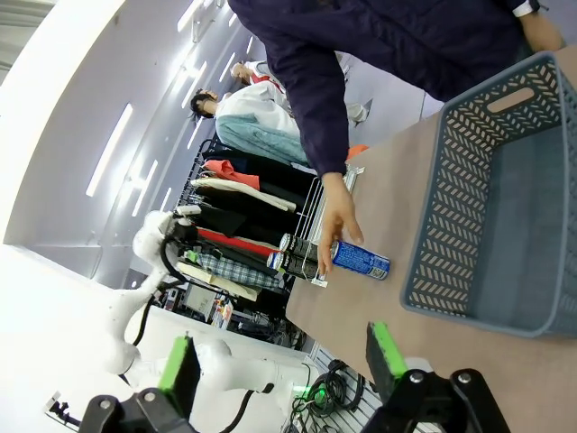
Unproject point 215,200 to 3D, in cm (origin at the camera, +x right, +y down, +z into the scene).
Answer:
(-45.7, -13.7, 197.6)

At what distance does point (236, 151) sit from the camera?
224.6 centimetres

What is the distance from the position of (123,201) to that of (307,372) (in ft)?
12.34

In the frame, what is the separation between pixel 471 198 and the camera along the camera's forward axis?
1.444 feet

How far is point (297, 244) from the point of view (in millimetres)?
973

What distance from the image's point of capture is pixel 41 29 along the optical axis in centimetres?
152.0

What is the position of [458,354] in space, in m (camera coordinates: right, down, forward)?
(0.241, 0.188, 0.396)

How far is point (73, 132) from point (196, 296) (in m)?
1.99

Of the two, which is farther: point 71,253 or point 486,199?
point 71,253

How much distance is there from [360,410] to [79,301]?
1663mm

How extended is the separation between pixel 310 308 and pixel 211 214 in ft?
3.67

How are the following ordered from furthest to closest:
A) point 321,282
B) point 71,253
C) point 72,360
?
point 71,253, point 72,360, point 321,282

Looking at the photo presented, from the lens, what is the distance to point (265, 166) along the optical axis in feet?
7.42

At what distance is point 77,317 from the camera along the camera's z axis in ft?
4.91

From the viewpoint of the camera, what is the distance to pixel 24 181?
1967mm

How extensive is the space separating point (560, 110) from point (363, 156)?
70.6cm

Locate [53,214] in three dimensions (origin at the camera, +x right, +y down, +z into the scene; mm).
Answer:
(-2199, -81, 2494)

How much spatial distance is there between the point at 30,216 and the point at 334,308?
2.69 meters

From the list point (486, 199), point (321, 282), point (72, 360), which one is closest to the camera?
point (486, 199)

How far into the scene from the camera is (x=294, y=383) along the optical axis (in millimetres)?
969

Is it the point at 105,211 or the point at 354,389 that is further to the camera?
the point at 105,211

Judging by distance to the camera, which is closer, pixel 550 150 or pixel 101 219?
pixel 550 150

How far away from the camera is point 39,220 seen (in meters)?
2.29
